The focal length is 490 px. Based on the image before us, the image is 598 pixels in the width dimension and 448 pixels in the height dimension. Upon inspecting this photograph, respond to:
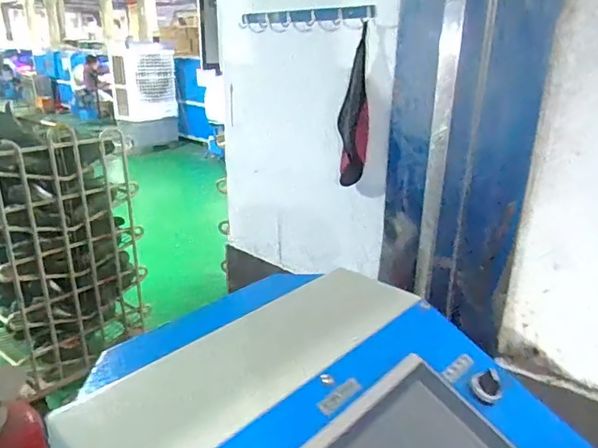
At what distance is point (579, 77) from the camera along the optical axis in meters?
0.817

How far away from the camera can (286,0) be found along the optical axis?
1.251 metres

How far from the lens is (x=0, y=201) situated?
6.065ft

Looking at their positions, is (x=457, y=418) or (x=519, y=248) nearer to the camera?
(x=457, y=418)

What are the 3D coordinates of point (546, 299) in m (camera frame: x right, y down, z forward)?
(0.477, 0.145, 0.938)

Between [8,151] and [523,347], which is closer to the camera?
[523,347]

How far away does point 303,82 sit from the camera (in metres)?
1.280

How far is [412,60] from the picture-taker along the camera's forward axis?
1.032 metres

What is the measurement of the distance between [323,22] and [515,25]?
475 millimetres

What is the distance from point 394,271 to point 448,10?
59.2 centimetres

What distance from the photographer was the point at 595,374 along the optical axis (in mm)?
914

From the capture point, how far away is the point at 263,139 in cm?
143.9

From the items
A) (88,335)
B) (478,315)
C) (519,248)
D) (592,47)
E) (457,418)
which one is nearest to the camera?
(457,418)

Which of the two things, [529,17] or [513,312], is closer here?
[529,17]

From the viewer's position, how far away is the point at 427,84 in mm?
1018

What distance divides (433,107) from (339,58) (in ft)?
0.907

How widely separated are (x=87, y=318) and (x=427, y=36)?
1933 millimetres

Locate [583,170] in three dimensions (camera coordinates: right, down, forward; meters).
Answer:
(0.499, -0.094, 0.853)

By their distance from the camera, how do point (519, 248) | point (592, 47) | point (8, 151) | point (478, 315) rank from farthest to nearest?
1. point (8, 151)
2. point (478, 315)
3. point (519, 248)
4. point (592, 47)

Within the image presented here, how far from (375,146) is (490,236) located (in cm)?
33.6

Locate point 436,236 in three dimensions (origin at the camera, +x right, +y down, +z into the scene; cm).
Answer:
(31.1, 2.9, 109.6)

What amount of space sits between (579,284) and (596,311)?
0.183 feet

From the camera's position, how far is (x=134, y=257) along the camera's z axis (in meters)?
2.367
